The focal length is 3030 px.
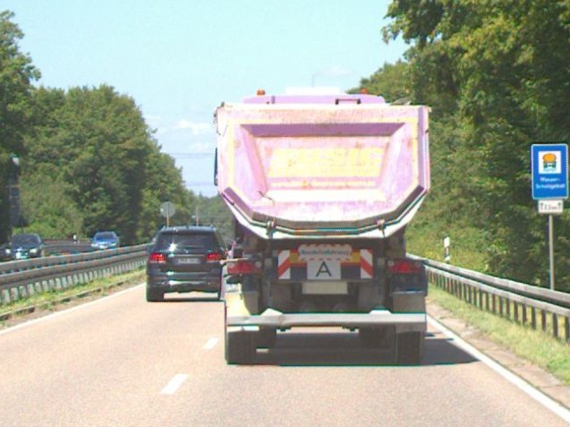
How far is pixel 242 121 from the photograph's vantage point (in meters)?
34.9

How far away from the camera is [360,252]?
35439mm

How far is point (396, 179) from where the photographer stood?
34779 mm

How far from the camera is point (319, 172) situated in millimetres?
34707

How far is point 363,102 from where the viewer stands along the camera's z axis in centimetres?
4242
